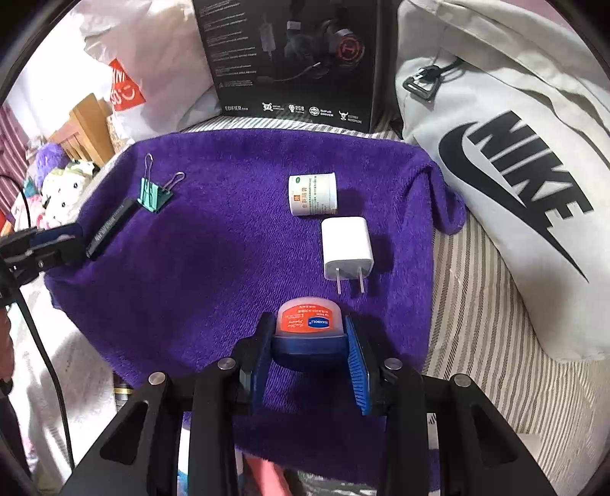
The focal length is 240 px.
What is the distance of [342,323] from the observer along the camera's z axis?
4.46 inches

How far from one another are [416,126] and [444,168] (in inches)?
2.07

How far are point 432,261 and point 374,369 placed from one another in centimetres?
6.5

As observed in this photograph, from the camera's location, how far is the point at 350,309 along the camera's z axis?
0.130m

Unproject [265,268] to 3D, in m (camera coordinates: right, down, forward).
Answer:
(-0.029, 0.006, 0.149)

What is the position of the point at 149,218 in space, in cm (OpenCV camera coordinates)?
(-15.2, -3.8, 18.2)

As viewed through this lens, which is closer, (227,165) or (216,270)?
(216,270)

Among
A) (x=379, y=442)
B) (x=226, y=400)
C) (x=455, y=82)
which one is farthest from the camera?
(x=455, y=82)

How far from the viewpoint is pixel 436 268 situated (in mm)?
147

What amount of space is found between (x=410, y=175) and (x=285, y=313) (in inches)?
4.66

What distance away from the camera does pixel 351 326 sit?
105 mm

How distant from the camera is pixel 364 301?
0.132m

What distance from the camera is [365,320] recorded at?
12.6 cm

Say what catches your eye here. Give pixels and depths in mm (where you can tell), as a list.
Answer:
- grey Nike bag (507, 160)
- small white roll (313, 194): 146 mm
- white charger plug (346, 249): 123 mm

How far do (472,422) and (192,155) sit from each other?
28.2 centimetres

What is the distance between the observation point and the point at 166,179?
207 mm

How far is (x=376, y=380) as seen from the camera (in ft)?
0.232

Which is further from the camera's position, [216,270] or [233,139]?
[233,139]
